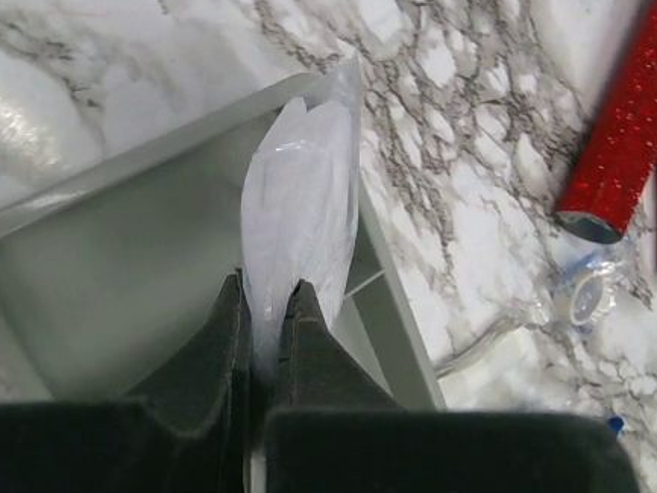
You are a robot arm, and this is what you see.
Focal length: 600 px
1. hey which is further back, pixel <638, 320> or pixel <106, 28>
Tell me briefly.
My answer is pixel <638, 320>.
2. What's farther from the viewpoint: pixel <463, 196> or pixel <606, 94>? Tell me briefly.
Pixel <606, 94> is farther.
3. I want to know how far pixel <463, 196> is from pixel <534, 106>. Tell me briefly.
Approximately 0.076m.
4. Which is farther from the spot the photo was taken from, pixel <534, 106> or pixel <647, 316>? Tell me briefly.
The farther one is pixel <647, 316>.
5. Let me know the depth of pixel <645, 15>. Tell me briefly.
About 0.376m from the camera.
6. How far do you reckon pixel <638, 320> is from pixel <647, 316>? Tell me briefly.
Roughly 0.011m in a straight line.
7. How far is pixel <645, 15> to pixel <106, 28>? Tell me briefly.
Looks like 0.334m.
